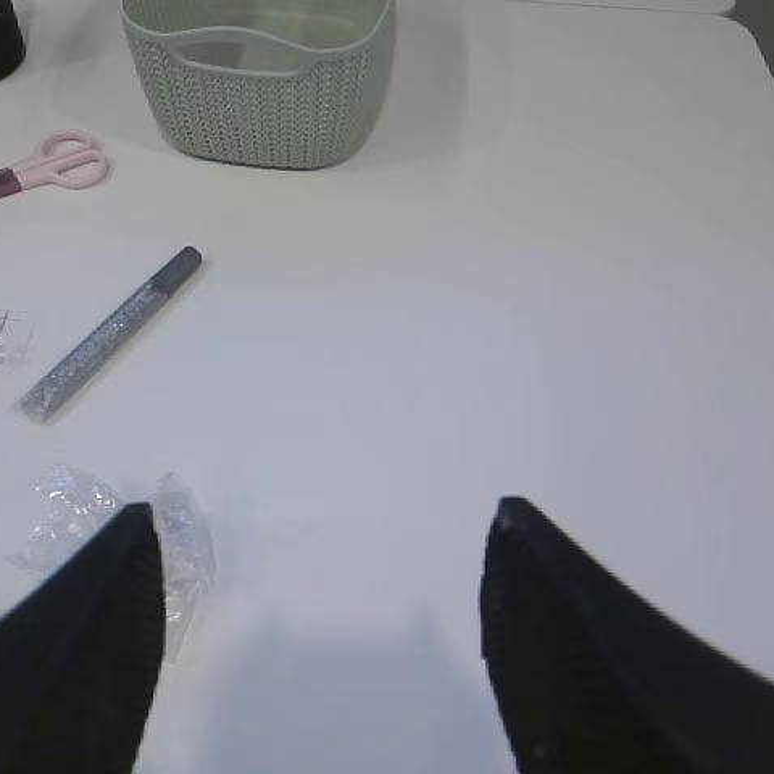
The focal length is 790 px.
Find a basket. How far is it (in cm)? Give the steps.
Pixel: (257, 71)
Edges: (141, 85), (387, 85)
Apparent span = 387 - 141 = 246 px
Physical span ~ 14.6 cm
Distance from the camera = focal length * physical span / apparent span = 790 * 14.6 / 246 = 46.9 cm
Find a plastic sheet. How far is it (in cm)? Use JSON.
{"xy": [187, 549], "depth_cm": 34.6}
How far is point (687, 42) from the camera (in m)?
0.60
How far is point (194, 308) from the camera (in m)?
0.43
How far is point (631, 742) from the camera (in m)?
0.07
